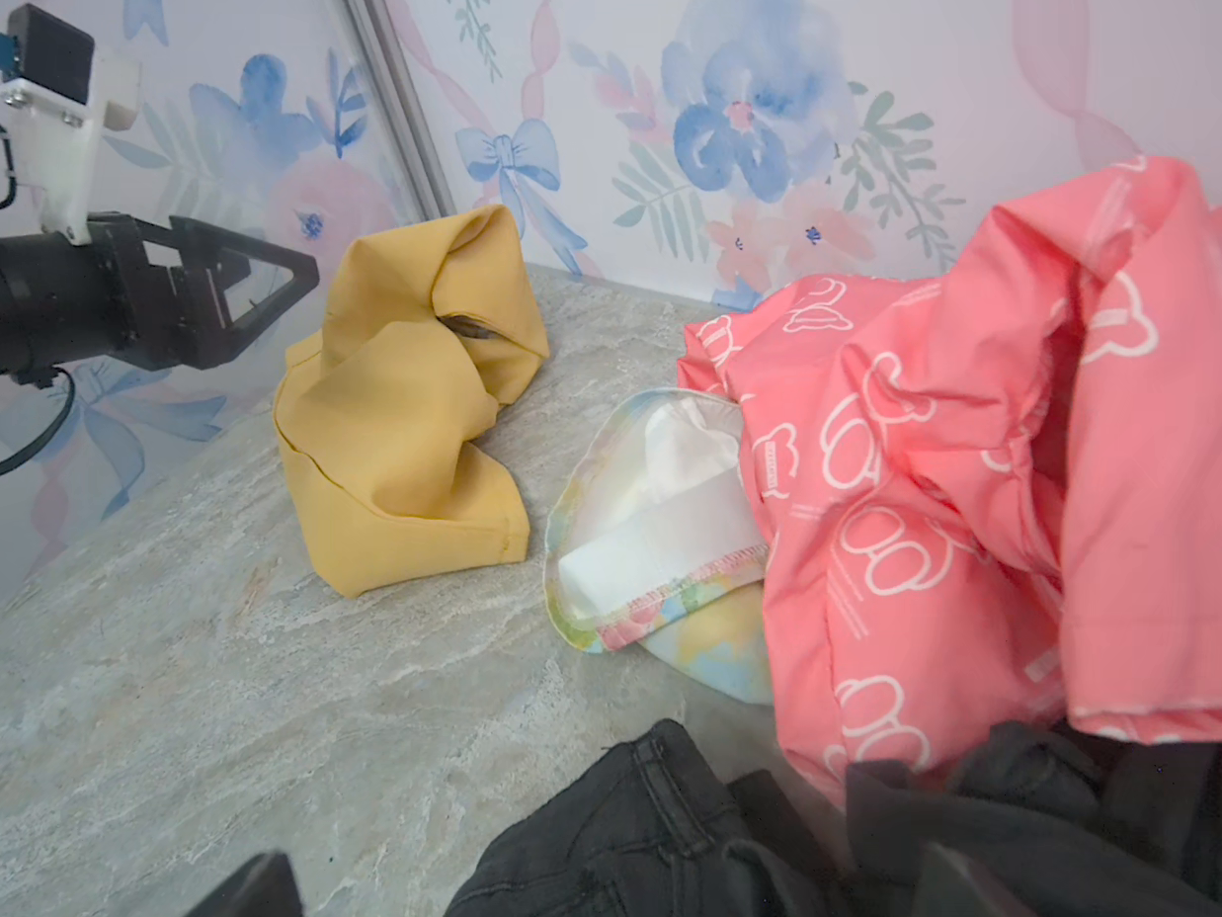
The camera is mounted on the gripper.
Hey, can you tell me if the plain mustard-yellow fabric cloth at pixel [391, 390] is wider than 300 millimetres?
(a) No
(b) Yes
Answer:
(a)
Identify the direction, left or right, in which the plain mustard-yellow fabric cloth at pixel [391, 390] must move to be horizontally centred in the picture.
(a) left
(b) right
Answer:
(b)
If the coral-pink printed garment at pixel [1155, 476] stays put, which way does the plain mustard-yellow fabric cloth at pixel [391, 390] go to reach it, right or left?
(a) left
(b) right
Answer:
(b)
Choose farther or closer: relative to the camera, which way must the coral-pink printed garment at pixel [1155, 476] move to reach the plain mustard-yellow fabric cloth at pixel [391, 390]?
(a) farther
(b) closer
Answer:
(a)
